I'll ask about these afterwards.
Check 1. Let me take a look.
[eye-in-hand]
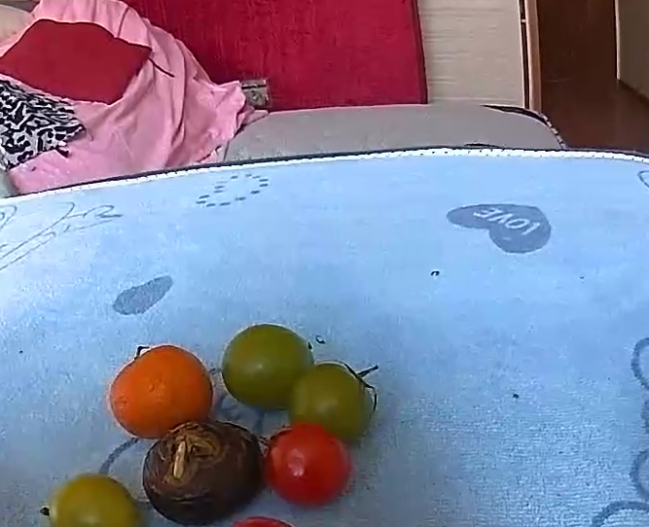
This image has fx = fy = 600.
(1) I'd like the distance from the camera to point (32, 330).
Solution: 30.3 cm
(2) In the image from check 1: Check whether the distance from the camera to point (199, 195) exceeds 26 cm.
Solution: Yes
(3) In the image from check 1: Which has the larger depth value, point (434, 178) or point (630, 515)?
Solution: Point (434, 178)
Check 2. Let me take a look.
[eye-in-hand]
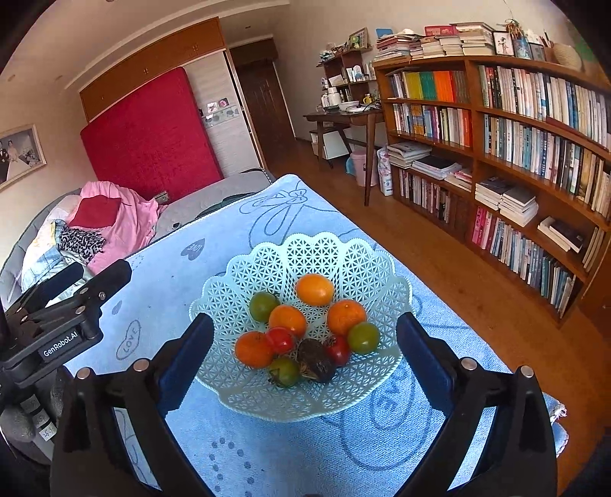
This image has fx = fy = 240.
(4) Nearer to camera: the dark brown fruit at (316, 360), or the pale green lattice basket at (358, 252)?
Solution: The dark brown fruit
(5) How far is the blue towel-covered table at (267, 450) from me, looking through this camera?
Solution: 14.8 cm
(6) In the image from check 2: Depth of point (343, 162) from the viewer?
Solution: 283.8 cm
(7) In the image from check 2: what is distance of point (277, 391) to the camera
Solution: 18.0 cm
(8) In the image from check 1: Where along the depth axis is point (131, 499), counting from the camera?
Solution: 17.5 cm
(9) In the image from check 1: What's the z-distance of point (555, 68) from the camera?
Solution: 490.2 cm
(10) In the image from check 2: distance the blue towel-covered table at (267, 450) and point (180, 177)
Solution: 323.2 cm
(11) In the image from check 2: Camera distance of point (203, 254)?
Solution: 43.4 cm
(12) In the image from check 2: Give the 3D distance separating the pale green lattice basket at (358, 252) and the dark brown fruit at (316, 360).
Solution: 13.5 cm
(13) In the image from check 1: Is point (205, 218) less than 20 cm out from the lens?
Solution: No
